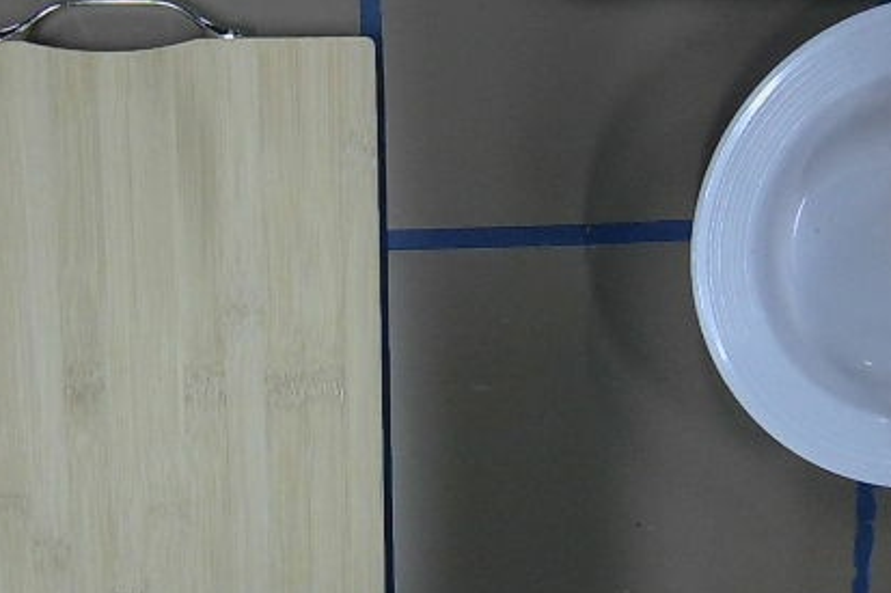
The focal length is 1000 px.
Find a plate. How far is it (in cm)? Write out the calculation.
Pixel: (885, 365)
Edges: (885, 5), (885, 484)
Size in pixels = 484 - 5 = 479 px
Actual size ~ 21.8 cm
Depth = focal length * actual size / size in pixels = 1000 * 21.8 / 479 = 45.5 cm
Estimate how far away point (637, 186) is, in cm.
47.5
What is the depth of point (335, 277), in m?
0.47
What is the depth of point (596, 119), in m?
0.47
